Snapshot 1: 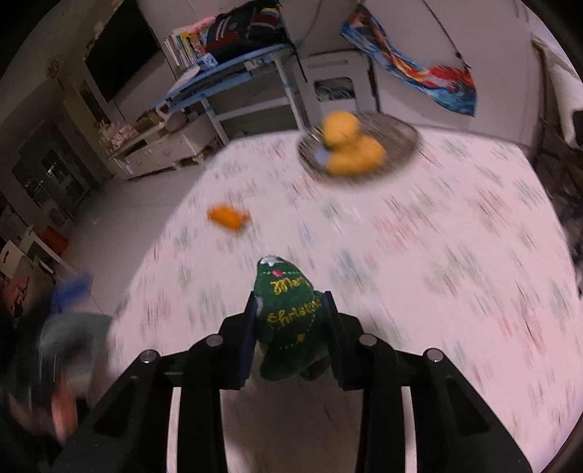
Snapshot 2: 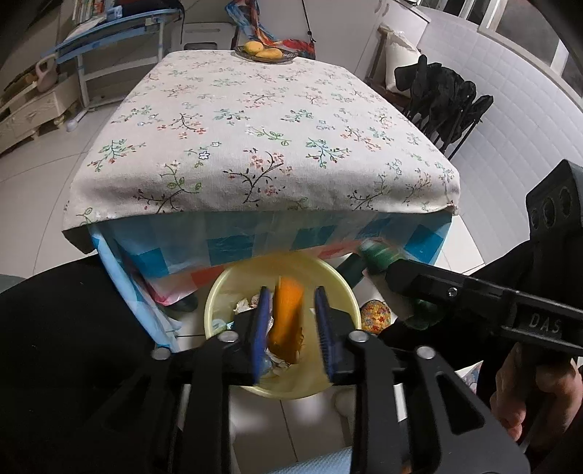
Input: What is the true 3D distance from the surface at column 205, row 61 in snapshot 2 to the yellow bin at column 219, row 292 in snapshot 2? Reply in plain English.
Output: 18 inches or so.
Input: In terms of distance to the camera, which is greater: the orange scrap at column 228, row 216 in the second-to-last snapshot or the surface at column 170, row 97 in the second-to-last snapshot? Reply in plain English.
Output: It would be the surface at column 170, row 97 in the second-to-last snapshot.
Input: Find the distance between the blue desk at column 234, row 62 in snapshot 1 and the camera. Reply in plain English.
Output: Looks like 26 inches.
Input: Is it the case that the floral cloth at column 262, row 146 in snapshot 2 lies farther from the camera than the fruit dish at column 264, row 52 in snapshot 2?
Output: No.
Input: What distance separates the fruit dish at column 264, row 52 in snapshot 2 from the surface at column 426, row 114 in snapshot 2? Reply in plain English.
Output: Best guess: 41 inches.
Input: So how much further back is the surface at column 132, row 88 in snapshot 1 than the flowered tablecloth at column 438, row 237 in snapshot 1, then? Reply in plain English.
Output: It's 46 inches deeper.
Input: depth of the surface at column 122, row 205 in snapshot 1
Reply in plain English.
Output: Estimated at 67 inches.
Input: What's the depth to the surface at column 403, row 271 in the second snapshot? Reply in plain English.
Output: The camera is 4 inches from the surface at column 403, row 271 in the second snapshot.
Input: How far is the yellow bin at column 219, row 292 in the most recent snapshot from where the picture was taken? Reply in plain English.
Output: That's 11 inches.
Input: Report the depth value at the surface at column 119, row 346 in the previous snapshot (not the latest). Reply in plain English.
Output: Approximately 7 inches.
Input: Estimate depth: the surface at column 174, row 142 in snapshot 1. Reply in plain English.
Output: Roughly 53 inches from the viewpoint.
